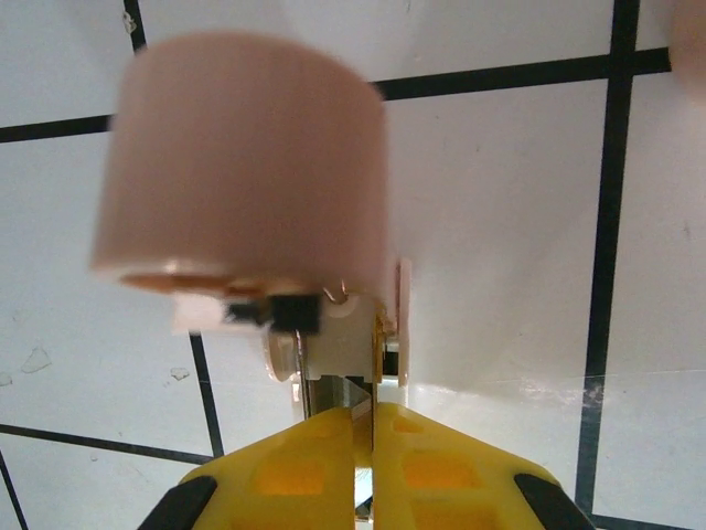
What depth would a depth sensor at the camera report for the surface at (554, 194) (mm)? Use a full sentence.
Answer: Seen from the camera, the surface at (554, 194) lies at a depth of 85 mm.
Is the surface at (439, 187) further back in the scene than the surface at (130, 485)? Return a boolean.
Answer: false
Which lies at a shorter distance from the camera: the surface at (206, 393) or the surface at (652, 116)? Use a full sentence.
Answer: Of the surface at (206, 393) and the surface at (652, 116), the lower depth value goes to the surface at (652, 116).
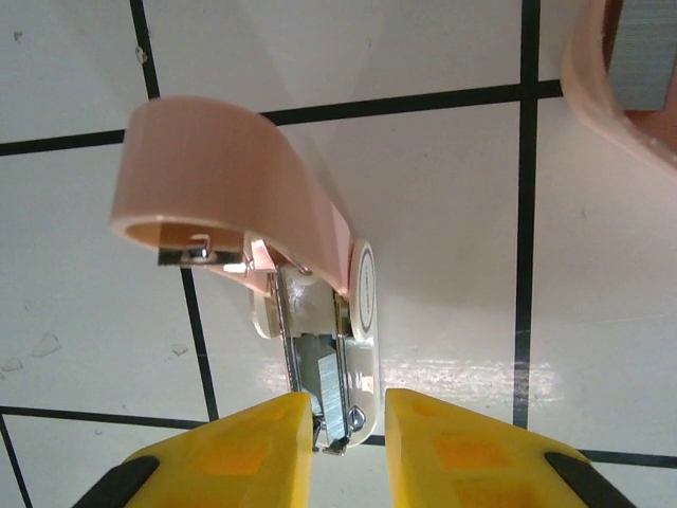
What depth would a depth sensor at the camera report for the surface at (540, 21) (mm)? Use a full sentence.
Answer: Seen from the camera, the surface at (540, 21) lies at a depth of 94 mm.
